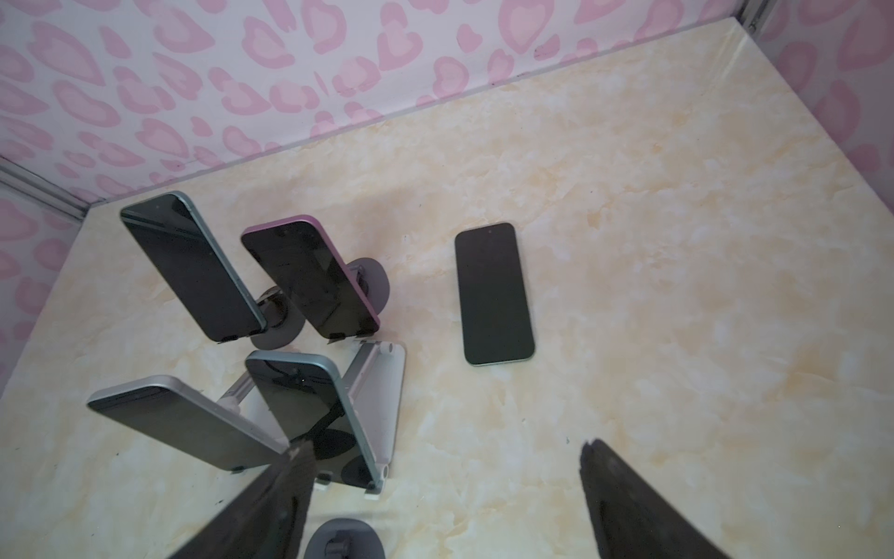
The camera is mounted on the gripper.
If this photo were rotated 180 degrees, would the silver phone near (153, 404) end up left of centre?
no
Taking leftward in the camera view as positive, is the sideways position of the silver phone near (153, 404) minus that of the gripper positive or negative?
positive
